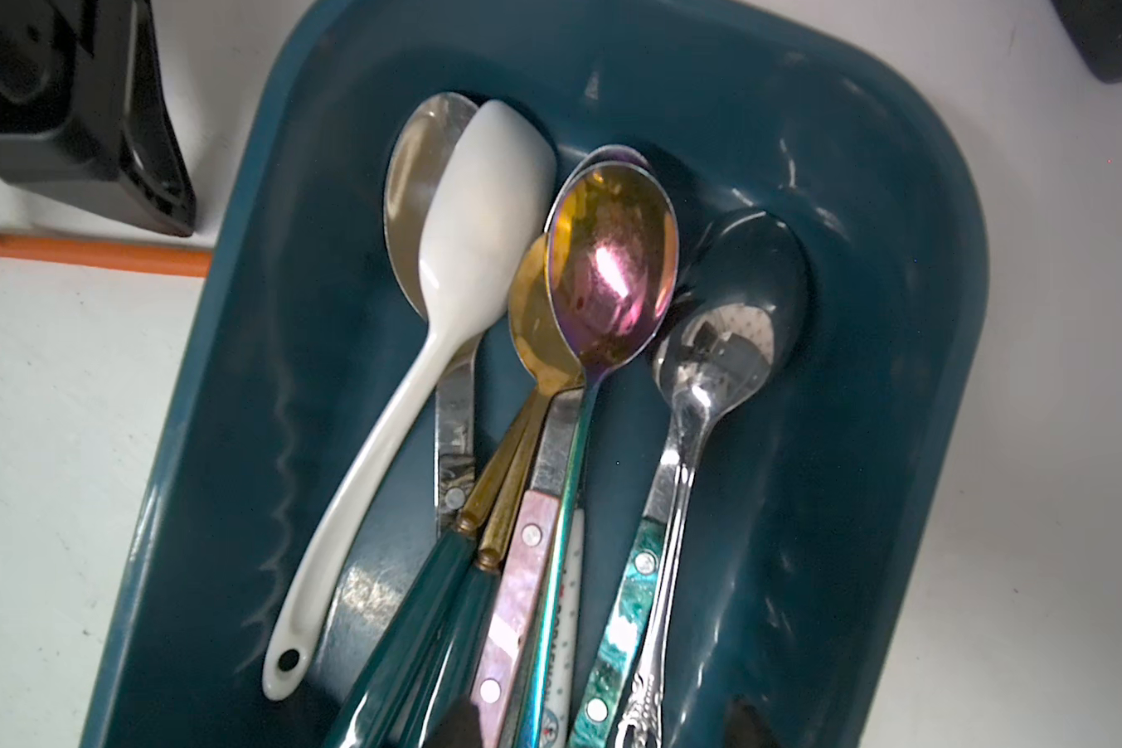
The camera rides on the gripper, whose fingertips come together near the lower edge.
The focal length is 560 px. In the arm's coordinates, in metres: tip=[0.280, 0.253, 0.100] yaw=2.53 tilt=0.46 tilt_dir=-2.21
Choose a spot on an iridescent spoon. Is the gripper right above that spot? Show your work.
Iridescent spoon: at (614, 264)
Going straight down, the gripper lands at: (582, 581)
Gap right in the image: about 0.007 m
Gap up in the image: about 0.091 m
Image right, in the arm's axes = (cos(yaw), sin(yaw)) = (cos(2.53), sin(2.53)) = (-0.819, 0.574)
Image up, in the arm's axes = (-sin(yaw), cos(yaw)) = (-0.574, -0.819)
Move = gap right * image right + gap up * image up = 0.007 * (-0.819, 0.574) + 0.091 * (-0.574, -0.819) = (-0.058, -0.071) m
New position = tip + move = (0.280, 0.253) + (-0.058, -0.071) = (0.222, 0.182) m
Distance to move = sqrt((-0.058)^2 + (-0.071)^2) = 0.092 m
Lined up (within 0.02 m)? 0.092 >= 0.02, so no
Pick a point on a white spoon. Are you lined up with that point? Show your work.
White spoon: at (470, 229)
Going straight down, the gripper lands at: (582, 581)
Gap right in the image: about -0.034 m
Gap up in the image: about 0.099 m
Image right, in the arm's axes = (cos(yaw), sin(yaw)) = (cos(2.53), sin(2.53)) = (-0.819, 0.574)
Image up, in the arm's axes = (-sin(yaw), cos(yaw)) = (-0.574, -0.819)
Move = gap right * image right + gap up * image up = -0.034 * (-0.819, 0.574) + 0.099 * (-0.574, -0.819) = (-0.029, -0.101) m
New position = tip + move = (0.280, 0.253) + (-0.029, -0.101) = (0.251, 0.152) m
Distance to move = sqrt((-0.029)^2 + (-0.101)^2) = 0.105 m
Lined up (within 0.02 m)? 0.105 >= 0.02, so no
